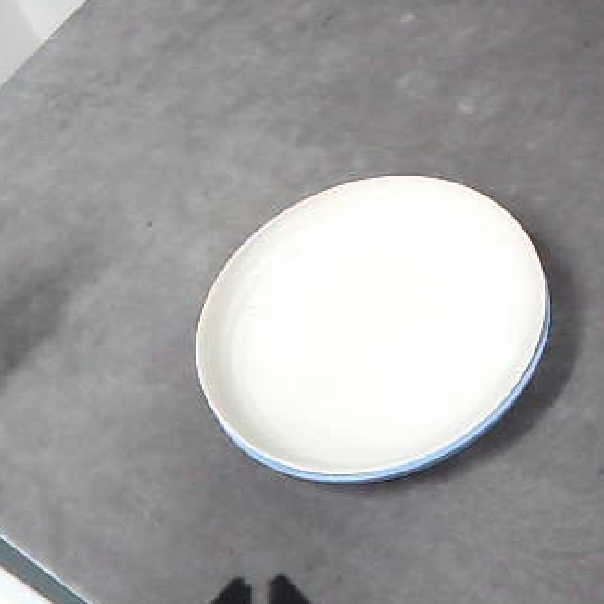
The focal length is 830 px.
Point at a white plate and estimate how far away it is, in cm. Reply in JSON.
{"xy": [377, 321], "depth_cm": 49.4}
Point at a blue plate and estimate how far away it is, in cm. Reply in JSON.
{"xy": [464, 443], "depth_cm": 41.1}
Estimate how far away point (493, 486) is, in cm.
41.9
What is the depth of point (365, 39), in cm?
67.4
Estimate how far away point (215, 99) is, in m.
0.706
